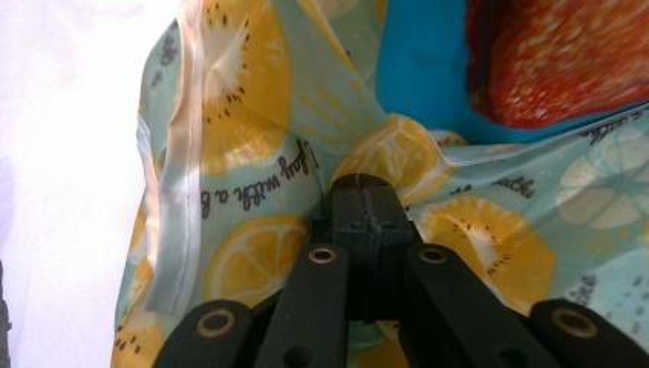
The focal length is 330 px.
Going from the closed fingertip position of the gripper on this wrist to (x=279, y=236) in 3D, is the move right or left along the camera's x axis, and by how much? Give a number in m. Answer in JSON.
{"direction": "left", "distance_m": 0.022}

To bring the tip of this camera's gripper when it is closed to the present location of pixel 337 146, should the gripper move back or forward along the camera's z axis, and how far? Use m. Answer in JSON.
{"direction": "back", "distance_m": 0.018}

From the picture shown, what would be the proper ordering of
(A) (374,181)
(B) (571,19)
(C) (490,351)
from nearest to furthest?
(C) (490,351)
(B) (571,19)
(A) (374,181)

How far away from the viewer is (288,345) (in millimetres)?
49

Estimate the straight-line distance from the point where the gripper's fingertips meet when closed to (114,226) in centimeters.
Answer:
9.0

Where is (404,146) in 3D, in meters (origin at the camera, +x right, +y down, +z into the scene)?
(0.023, -0.011, 0.098)

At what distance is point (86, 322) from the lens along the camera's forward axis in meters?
0.110

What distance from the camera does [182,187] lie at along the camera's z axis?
0.077 m

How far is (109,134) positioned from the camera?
13.8 centimetres

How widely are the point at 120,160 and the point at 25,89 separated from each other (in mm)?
67

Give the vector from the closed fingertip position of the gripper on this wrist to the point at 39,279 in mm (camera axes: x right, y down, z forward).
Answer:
(-112, 32, 6)

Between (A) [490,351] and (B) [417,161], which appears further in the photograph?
(B) [417,161]

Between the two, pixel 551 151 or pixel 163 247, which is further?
pixel 551 151

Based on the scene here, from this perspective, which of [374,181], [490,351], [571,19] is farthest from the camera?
[374,181]

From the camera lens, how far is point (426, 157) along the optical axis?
0.099 metres

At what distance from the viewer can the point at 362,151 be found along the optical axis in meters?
0.097

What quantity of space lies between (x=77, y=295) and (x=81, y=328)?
1.2 centimetres

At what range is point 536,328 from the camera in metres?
0.057

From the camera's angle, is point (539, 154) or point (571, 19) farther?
point (539, 154)

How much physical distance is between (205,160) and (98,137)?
0.092m

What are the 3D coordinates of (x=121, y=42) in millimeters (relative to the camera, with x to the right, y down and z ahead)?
(-97, -68, 157)

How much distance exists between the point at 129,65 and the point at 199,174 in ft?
0.360

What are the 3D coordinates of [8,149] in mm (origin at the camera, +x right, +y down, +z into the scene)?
(-134, -15, 140)

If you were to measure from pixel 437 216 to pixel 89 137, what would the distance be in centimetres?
14.2

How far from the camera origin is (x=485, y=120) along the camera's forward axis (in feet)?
0.337

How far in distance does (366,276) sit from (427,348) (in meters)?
0.022

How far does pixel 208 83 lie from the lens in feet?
0.242
